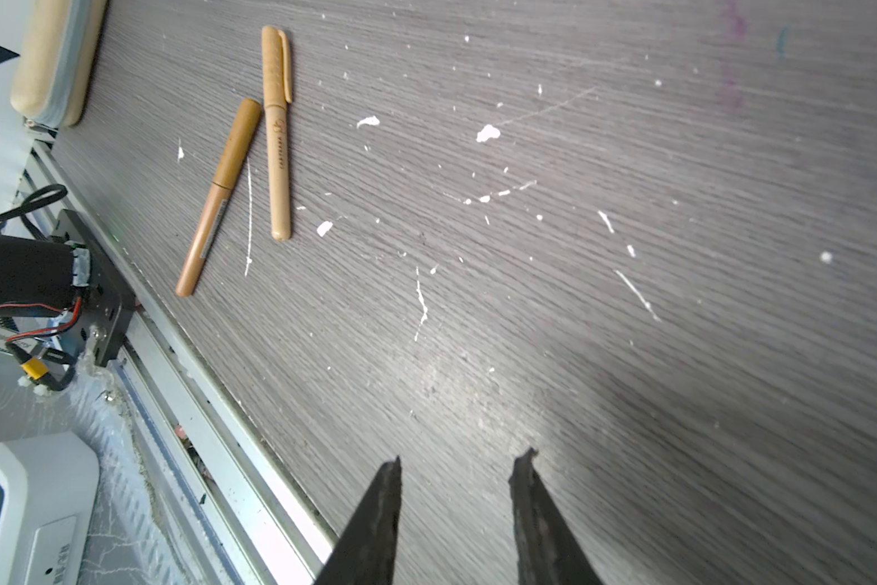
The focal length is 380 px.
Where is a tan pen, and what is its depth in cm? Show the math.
Position in the image: (274, 41)
Endpoints: (275, 28), (283, 240)
Apparent span = √((283 − 275)² + (240 − 28)²) = 212 px
Actual span ≈ 13.4 cm
Depth = focal length × actual span / apparent span = 380 × 13.4 / 212 = 24.0 cm
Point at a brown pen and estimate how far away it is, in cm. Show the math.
Position in the image: (248, 115)
Endpoints: (182, 296), (253, 100)
Apparent span = √((253 − 182)² + (296 − 100)²) = 208 px
Actual span ≈ 13.8 cm
Depth = focal length × actual span / apparent span = 380 × 13.8 / 208 = 25.2 cm
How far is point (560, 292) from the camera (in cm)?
14.5
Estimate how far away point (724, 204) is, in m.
0.123
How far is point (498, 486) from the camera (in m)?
0.147
